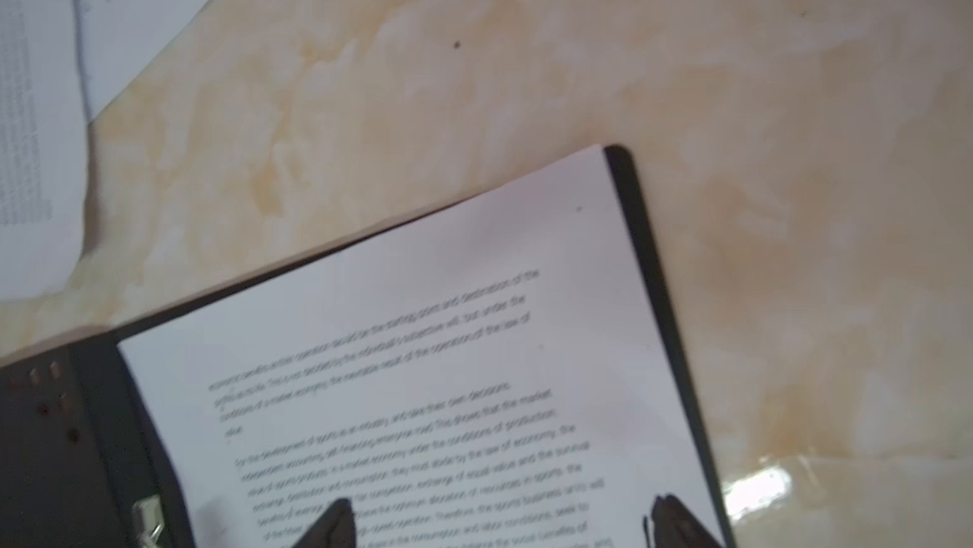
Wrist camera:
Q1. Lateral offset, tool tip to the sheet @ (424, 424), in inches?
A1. left: 1.1 in

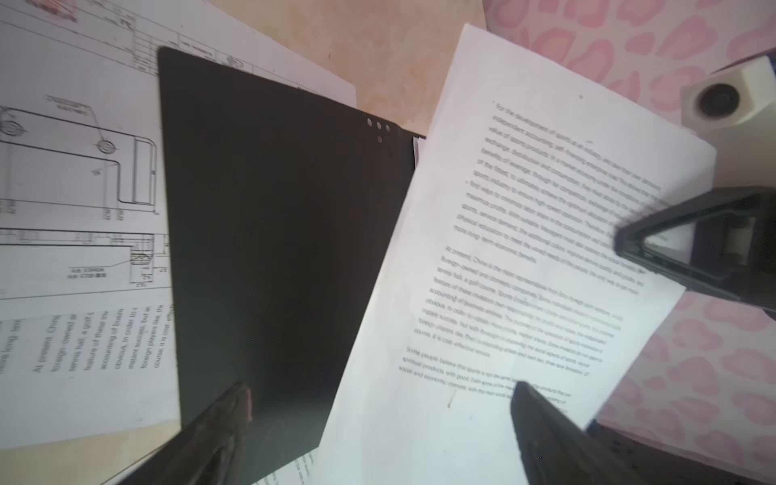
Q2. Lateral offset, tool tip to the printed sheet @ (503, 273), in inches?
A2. right: 3.1 in

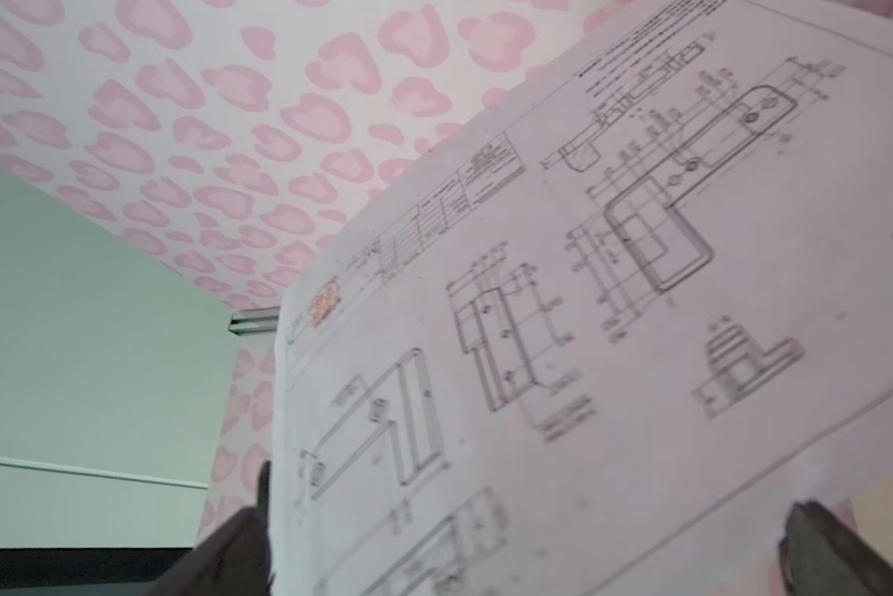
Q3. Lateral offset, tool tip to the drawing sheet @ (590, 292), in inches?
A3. right: 0.8 in

